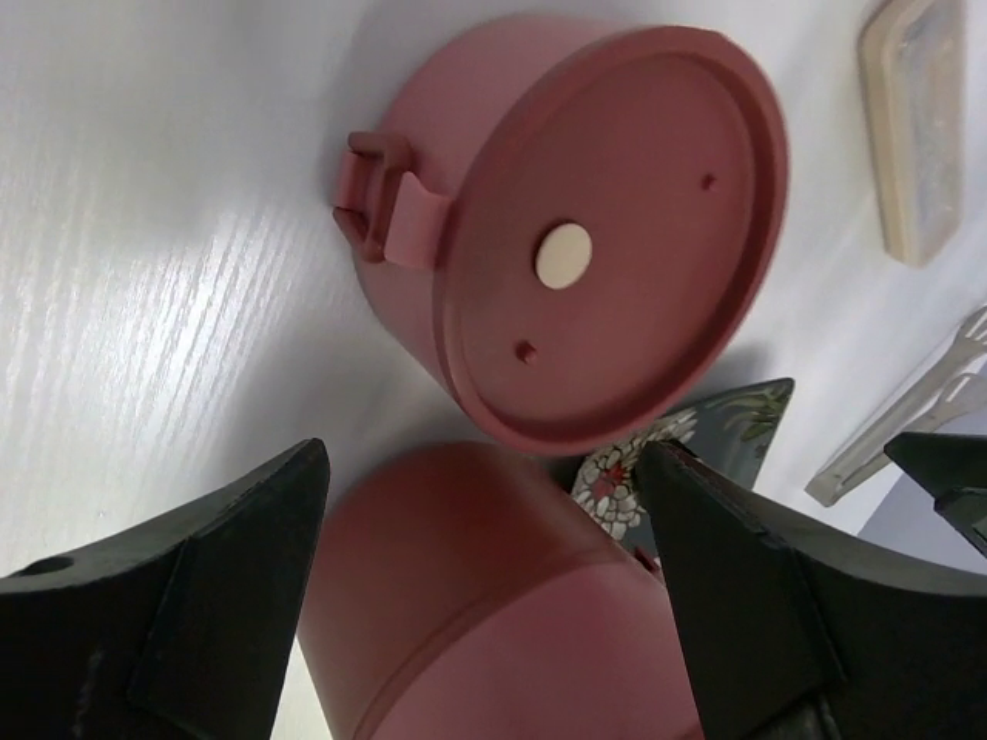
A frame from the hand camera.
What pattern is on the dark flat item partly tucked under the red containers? A floral pattern
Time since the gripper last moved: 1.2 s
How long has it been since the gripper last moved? 1.2 s
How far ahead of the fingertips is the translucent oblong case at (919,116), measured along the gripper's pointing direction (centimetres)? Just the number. 24.7
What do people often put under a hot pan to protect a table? A trivet
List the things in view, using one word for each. containers, lid, latch, fork, case, gripper
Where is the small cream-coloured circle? It is in the middle of the red container's round lid.
